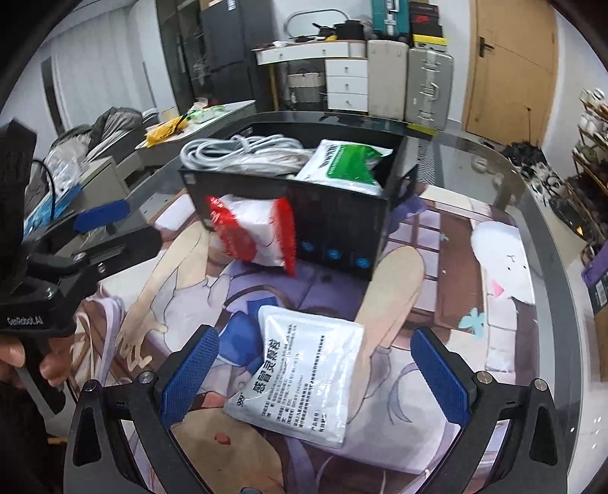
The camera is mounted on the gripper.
Prompt: Which is closer to where the photo was taken from, pixel (x=281, y=361) or pixel (x=491, y=152)?
Response: pixel (x=281, y=361)

Prompt: Quick one: depth of pixel (x=172, y=371)?
Response: 0.066 metres

Prompt: Any idea how far pixel (x=233, y=117) is from pixel (x=235, y=124)?
Response: 0.683 metres

Prompt: How far does pixel (x=484, y=369) lie from the point of view of this shot?
Response: 0.119 metres

Prompt: Would you say pixel (x=235, y=124) sits under 0.68 metres away from the camera? Reply YES or NO.
Response: YES

Prompt: What's the distance from my viewpoint to pixel (x=233, y=117)?
Response: 1.019 metres

